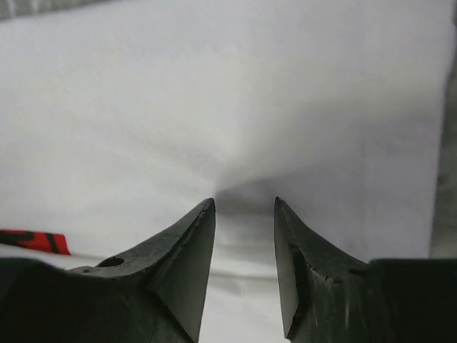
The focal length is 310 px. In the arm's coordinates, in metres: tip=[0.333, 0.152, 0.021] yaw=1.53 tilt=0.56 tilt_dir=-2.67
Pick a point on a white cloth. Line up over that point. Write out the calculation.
White cloth: pixel (243, 93)
Spot straight below the gripper: (249, 198)
Error right in the image ≈ -0.002 m
Error up in the image ≈ 0.053 m
Image right, in the arm's axes = (cos(yaw), sin(yaw)) = (cos(1.53), sin(1.53)) = (0.041, 0.999)
Image up, in the arm's axes = (-sin(yaw), cos(yaw)) = (-0.999, 0.041)
Move = error right × image right + error up × image up = -0.002 × (0.041, 0.999) + 0.053 × (-0.999, 0.041) = (-0.053, 0.000) m
New position = tip + move = (0.333, 0.152) + (-0.053, 0.000) = (0.280, 0.152) m
Distance to move = √((-0.053)² + 0.000²) = 0.053 m
Lined up already (within 0.02 m)? 0.053 ≥ 0.02, so no
